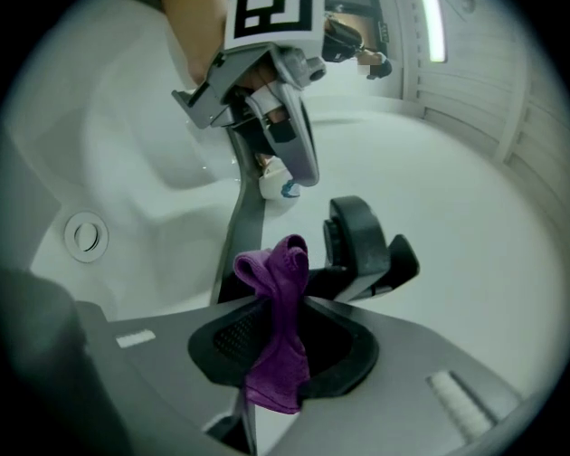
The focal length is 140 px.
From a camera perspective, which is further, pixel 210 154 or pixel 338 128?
pixel 338 128

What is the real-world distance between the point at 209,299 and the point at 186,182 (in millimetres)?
199

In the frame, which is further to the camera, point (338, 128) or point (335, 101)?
point (335, 101)

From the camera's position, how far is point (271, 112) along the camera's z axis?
0.302 ft

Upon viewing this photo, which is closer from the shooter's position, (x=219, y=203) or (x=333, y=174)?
(x=219, y=203)

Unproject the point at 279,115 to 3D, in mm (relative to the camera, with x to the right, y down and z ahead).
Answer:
(-5, -91, 92)

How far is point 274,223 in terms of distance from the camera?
0.305 m

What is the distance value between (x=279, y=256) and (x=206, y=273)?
0.299ft

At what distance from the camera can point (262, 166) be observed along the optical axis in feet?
1.054

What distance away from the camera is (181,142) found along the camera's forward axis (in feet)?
0.582

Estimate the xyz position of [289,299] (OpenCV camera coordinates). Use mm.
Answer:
(4, 56, 100)

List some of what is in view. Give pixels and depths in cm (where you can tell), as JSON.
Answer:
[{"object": "faucet", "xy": [359, 242], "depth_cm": 4.6}, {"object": "cloth", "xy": [276, 356]}]

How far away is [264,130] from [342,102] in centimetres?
172.4

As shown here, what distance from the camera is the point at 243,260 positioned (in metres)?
0.105

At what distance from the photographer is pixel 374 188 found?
1.050 feet

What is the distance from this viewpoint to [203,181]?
0.221 metres

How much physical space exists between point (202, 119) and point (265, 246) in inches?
8.92

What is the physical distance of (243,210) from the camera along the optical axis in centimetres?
21.6
